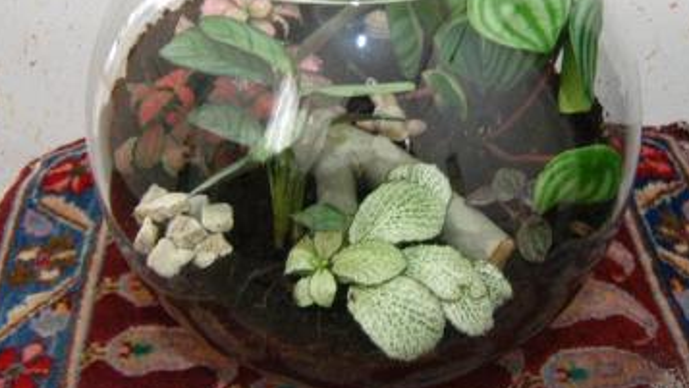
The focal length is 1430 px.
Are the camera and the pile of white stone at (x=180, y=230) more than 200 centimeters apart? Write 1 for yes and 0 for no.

0

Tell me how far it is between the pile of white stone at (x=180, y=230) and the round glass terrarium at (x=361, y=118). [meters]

Approximately 0.115 meters.

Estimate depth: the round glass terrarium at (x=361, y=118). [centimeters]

Approximately 73.6 centimeters.

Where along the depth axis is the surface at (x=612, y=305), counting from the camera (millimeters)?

Approximately 934 millimeters.

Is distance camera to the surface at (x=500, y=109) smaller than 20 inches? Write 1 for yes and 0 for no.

0

